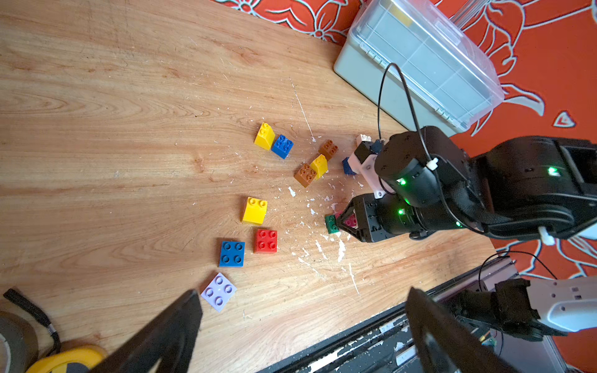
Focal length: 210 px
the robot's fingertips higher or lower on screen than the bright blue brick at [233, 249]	Lower
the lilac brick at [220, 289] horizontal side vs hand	Left
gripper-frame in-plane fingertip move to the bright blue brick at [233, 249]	Left 9.6cm and down 12.7cm
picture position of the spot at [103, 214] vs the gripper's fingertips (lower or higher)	Higher
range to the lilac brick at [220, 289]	27.0cm
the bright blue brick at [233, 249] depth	29.5cm
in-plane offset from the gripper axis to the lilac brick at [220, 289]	Left 10.4cm and down 15.2cm
